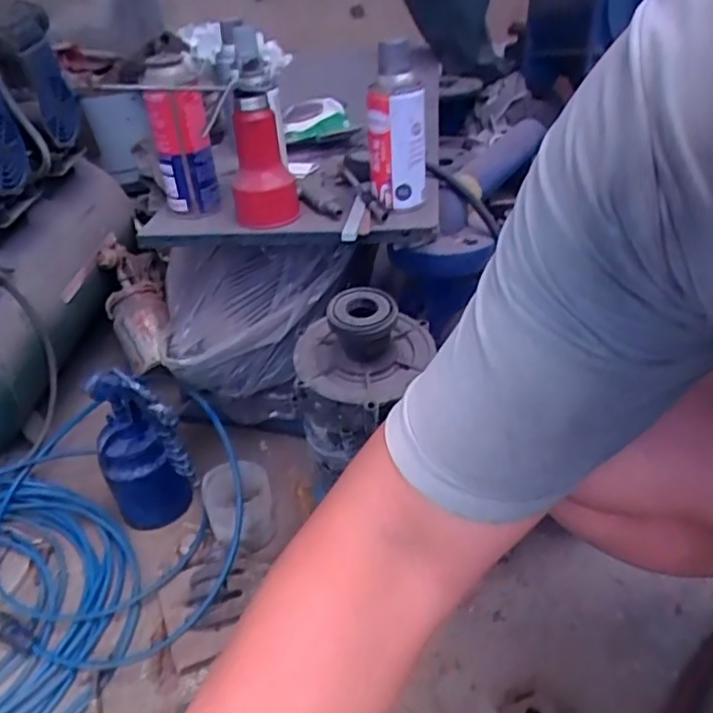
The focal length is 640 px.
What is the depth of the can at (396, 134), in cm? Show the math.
Edge pixels: (396, 39), (396, 209)
Actual size ~ 19.2 cm
Apparent size = 209 - 39 = 170 px
Distance = focal length * actual size / apparent size = 640 * 19.2 / 170 = 72.3 cm
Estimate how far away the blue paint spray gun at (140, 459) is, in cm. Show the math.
Edge pixels: (115, 368), (165, 526)
Actual size ~ 22.6 cm
Apparent size = sqrt((165 - 115)**2 + (526 - 368)**2) = 166 px
Distance = focal length * actual size / apparent size = 640 * 22.6 / 166 = 87.1 cm
